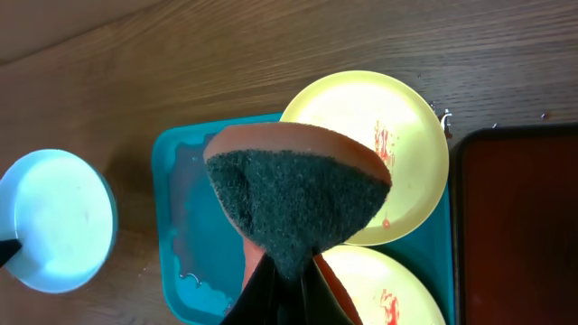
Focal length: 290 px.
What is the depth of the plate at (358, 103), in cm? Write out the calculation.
True size ≈ 17.6 cm
Edges: (335, 74), (417, 227)
Size in pixels = √((417 − 335)² + (227 − 74)²) = 174 px
Depth = focal length × true size / size in pixels = 290 × 17.6 / 174 = 29.3 cm
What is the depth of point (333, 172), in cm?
8.0
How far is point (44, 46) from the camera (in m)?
0.619
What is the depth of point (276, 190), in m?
0.081
